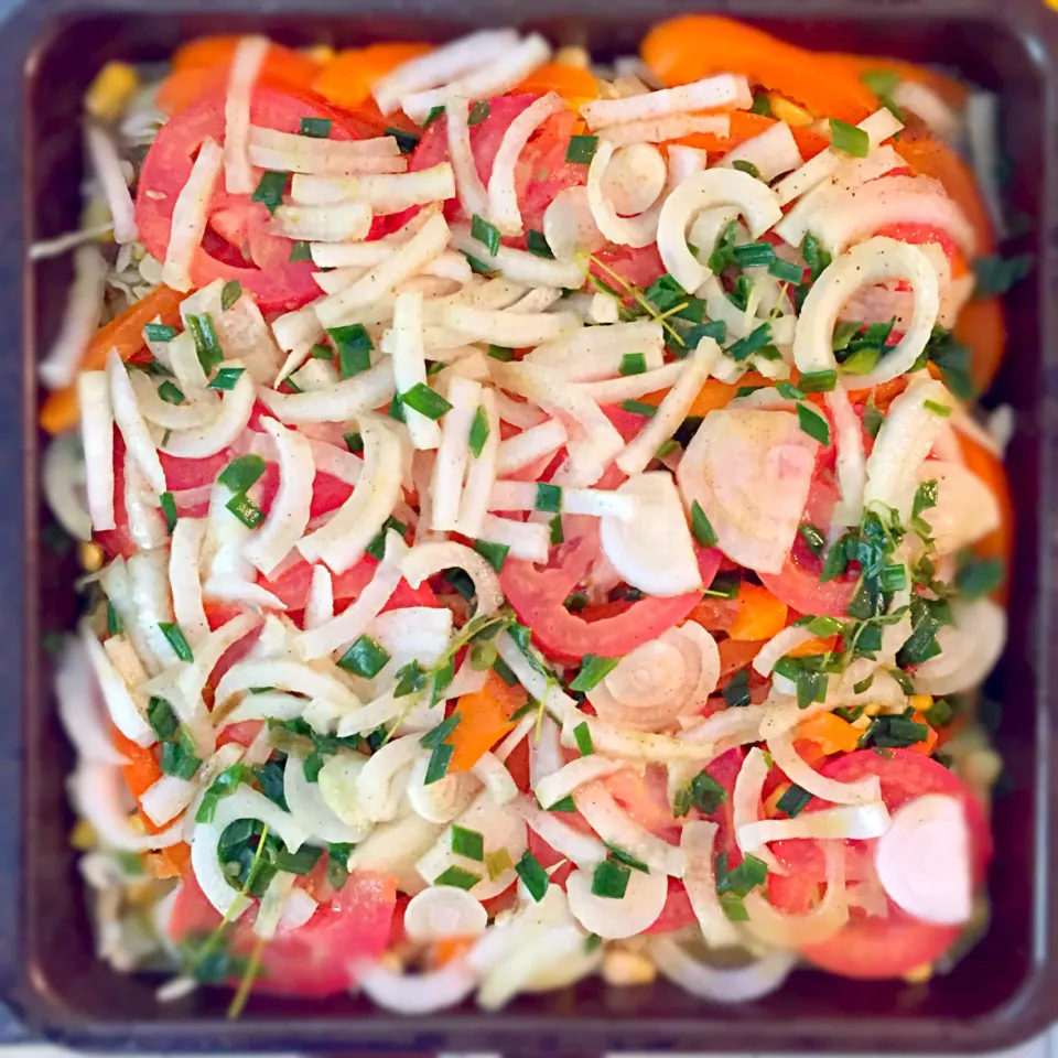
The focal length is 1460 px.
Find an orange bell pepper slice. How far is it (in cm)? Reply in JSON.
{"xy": [755, 61], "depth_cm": 36.9}
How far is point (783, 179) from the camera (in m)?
0.386
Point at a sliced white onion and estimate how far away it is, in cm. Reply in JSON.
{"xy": [671, 100], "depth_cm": 37.7}
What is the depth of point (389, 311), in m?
0.378
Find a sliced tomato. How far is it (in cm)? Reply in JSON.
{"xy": [228, 207], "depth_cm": 37.9}
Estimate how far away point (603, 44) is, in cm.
37.1
